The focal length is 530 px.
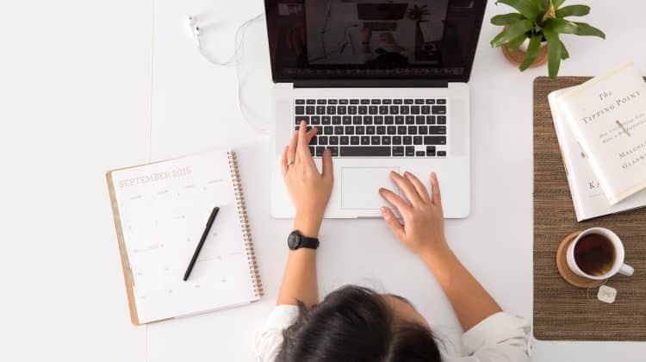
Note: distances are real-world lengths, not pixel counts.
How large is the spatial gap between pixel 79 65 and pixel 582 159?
0.89 m

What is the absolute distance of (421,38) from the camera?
826 mm

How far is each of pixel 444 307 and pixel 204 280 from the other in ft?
1.30

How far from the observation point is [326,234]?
0.89m

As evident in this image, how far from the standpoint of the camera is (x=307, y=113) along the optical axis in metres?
0.89

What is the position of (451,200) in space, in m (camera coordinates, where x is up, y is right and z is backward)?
(-0.03, 0.21, -0.88)

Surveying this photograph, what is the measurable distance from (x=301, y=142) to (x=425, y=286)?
1.02 ft

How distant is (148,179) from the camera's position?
2.95ft

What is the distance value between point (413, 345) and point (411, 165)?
323 mm

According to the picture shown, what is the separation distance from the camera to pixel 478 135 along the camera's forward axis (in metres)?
0.90

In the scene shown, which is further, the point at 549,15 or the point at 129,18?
the point at 129,18

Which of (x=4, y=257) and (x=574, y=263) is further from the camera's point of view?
(x=4, y=257)

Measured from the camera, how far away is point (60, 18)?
997 mm

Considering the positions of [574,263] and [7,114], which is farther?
[7,114]

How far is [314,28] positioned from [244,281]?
421 mm

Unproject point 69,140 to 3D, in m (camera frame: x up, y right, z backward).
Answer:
(0.07, -0.46, -0.97)

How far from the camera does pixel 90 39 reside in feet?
3.21

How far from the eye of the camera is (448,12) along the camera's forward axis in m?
0.78

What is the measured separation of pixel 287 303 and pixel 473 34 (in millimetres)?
509

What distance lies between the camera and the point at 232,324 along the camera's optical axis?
877 millimetres

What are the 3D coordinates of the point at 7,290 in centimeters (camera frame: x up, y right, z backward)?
(-20, -58, -97)
